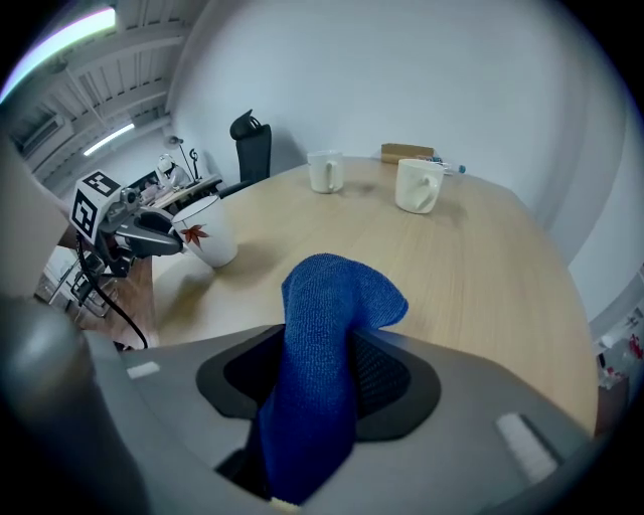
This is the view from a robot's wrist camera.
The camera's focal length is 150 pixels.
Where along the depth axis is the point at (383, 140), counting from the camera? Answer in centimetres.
63.6 centimetres.
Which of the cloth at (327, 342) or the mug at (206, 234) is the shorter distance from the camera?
The cloth.
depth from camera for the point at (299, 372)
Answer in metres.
0.065 metres.
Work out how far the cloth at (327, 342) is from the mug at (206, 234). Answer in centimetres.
20.3 centimetres.
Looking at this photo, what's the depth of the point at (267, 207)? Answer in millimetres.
364 millimetres.
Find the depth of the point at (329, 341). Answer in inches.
2.9 inches.
